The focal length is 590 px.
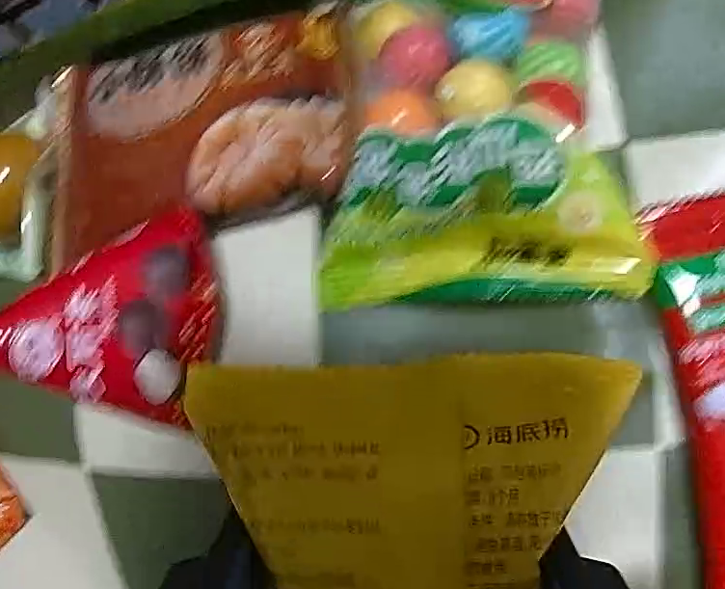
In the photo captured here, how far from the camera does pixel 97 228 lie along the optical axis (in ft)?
0.518

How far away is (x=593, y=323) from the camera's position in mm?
129

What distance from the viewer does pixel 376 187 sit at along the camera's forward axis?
0.138 meters

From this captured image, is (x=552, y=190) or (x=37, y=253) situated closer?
(x=552, y=190)

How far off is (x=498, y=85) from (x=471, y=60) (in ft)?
0.034

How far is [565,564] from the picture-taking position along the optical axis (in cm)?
8.6

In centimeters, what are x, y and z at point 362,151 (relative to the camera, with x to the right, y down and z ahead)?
(0.0, -3.4, 13.8)

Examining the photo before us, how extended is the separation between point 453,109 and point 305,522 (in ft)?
0.315

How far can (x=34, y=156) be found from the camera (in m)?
0.171

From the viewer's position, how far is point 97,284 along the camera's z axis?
0.472ft

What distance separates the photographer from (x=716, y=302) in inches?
4.70

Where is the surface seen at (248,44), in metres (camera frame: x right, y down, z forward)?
(-0.032, -0.070, 0.155)

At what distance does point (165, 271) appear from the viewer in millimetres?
144

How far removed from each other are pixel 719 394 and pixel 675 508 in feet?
0.095

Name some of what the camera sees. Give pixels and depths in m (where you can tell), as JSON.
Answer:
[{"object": "glossy yellow pouch", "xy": [396, 502]}, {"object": "red triangular packet", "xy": [107, 309], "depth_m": 0.142}, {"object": "checked cloth", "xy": [714, 20]}]

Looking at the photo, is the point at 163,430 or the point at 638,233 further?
the point at 163,430

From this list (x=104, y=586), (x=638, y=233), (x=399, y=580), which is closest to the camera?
(x=399, y=580)

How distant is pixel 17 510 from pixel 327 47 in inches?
6.59
